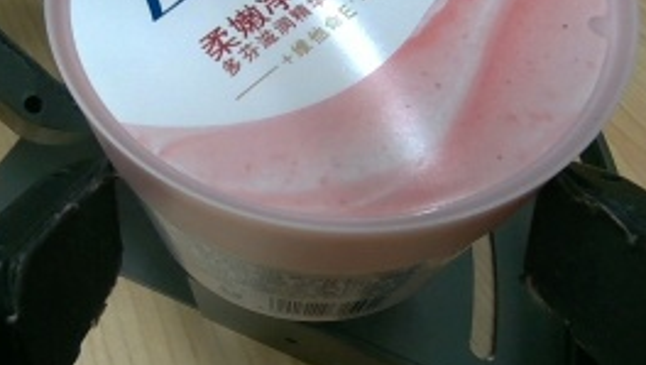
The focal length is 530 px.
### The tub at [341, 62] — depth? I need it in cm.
7 cm or so.

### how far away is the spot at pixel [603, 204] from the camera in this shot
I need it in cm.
Roughly 8 cm from the viewpoint.

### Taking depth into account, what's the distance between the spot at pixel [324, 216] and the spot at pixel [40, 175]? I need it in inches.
Roughly 7 in.

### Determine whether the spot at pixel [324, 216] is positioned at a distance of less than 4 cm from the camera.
no

